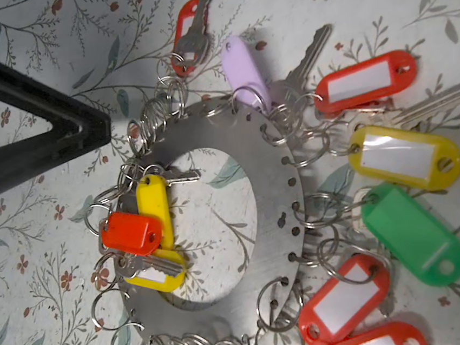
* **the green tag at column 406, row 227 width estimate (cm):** 2
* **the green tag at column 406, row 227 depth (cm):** 15
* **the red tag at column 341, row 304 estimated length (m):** 0.05
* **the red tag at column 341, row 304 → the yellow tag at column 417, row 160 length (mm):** 68
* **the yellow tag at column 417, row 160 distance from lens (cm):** 16
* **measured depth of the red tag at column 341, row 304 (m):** 0.16
